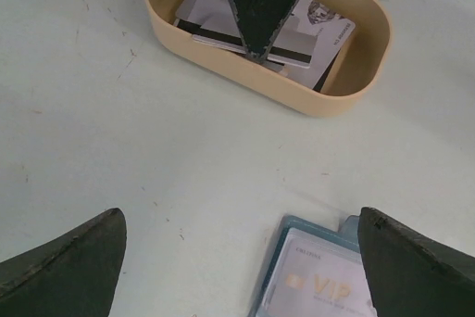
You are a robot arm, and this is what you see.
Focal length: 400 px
Side of the gripper the beige oval tray seen at (354, 73) is on (as seen in the image): right
The sideways direction that takes the gripper away from the whitish VIP card is left.
Sliding the beige oval tray seen at (354, 73) over to the whitish VIP card would move it in the image in this vertical direction: down.
